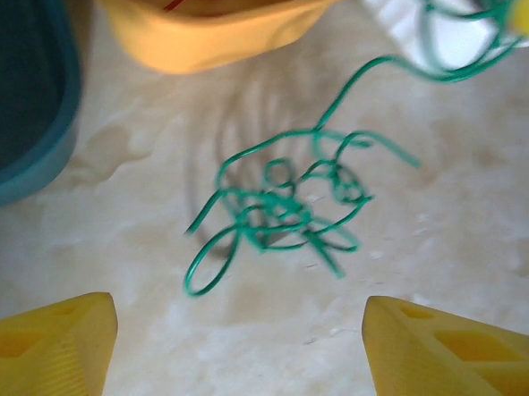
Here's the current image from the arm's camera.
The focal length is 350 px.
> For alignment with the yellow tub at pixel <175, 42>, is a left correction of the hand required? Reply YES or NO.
YES.
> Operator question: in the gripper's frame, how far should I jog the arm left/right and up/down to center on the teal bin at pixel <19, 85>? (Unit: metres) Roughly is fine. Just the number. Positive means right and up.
[-0.12, 0.04]
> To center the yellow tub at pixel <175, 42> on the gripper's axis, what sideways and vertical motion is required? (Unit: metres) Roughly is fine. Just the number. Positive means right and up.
[-0.03, 0.06]
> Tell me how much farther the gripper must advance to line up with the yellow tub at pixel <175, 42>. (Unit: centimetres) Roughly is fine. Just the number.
11
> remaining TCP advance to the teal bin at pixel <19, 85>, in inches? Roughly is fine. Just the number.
5
